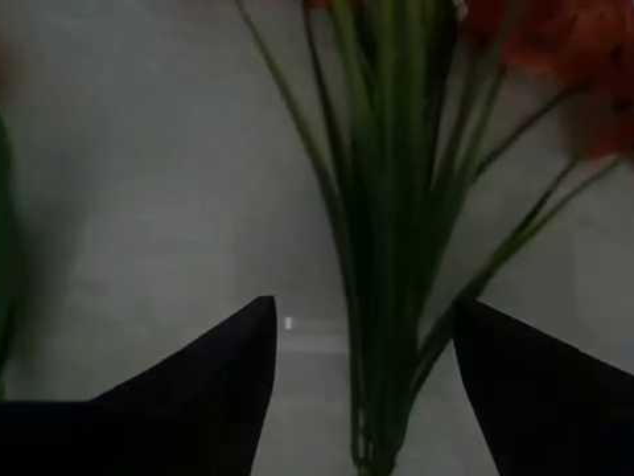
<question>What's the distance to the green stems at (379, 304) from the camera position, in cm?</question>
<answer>12.8</answer>
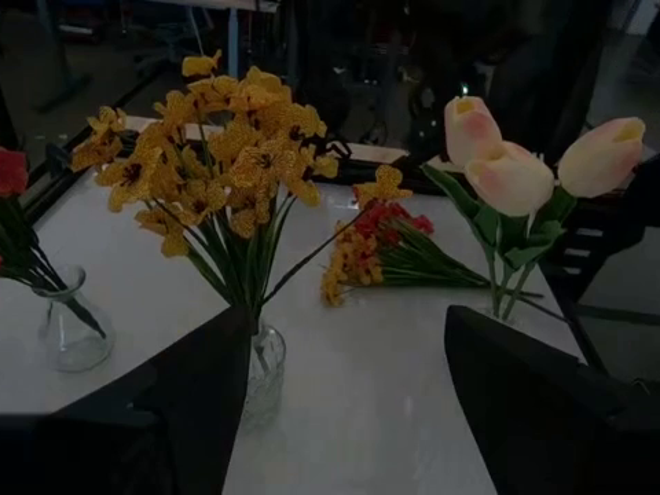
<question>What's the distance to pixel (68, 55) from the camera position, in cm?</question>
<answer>364.5</answer>
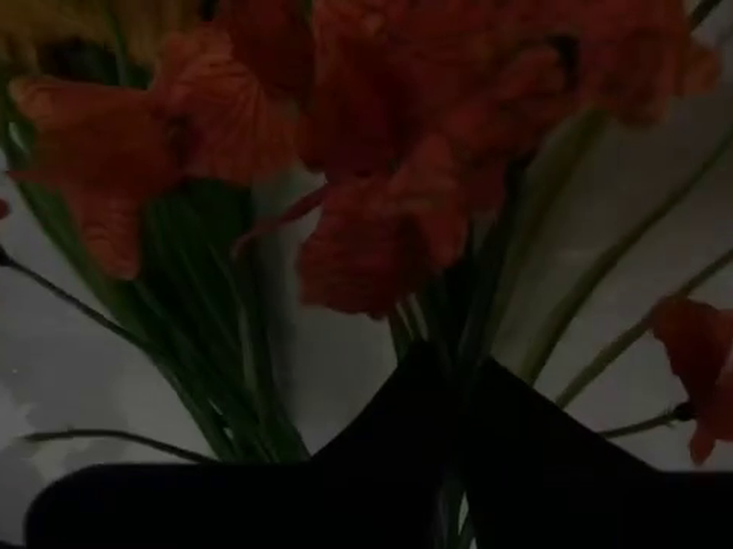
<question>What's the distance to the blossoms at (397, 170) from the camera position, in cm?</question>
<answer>8.3</answer>
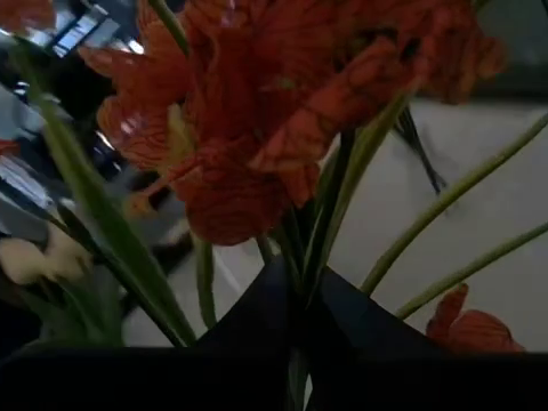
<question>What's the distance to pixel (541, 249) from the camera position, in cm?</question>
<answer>34.6</answer>
